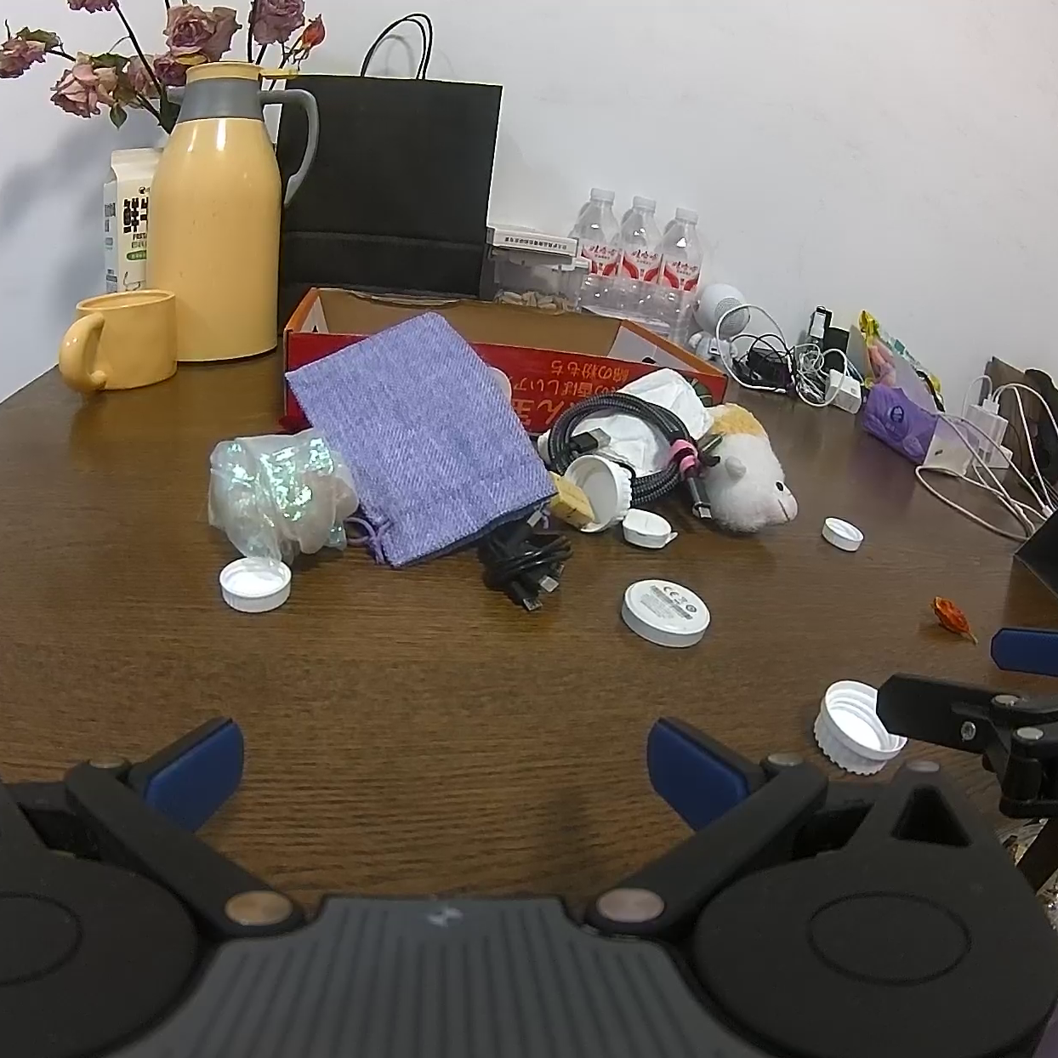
Of the purple cloth pouch at (893, 419) and the shiny plastic bag at (283, 496), nearest the camera position is the shiny plastic bag.
As the crow flies, the white cap at (850, 734) to the cardboard box at (558, 361) is 12.2 inches.
The shiny plastic bag at (283, 496) is roughly 2.5 inches across.
Along the camera's viewing axis, the white cap at (850, 734) is 7.8 inches out.
Of the two, the cardboard box at (558, 361) and the yellow jug at (218, 181), the farther is the yellow jug.
